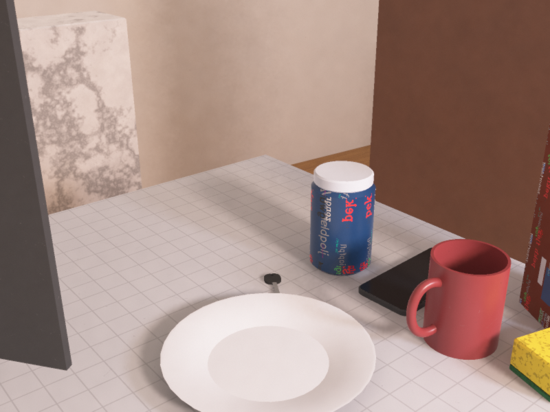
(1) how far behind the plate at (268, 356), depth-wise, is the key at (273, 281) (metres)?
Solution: 0.137 m.
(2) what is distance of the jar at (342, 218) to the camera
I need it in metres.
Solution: 0.798 m.
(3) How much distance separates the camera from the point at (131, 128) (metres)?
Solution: 2.054 m.
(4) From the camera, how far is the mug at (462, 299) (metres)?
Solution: 0.654 m.
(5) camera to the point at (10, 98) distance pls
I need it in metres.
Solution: 0.443 m.
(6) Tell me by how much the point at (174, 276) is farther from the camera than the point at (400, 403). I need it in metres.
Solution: 0.216 m.
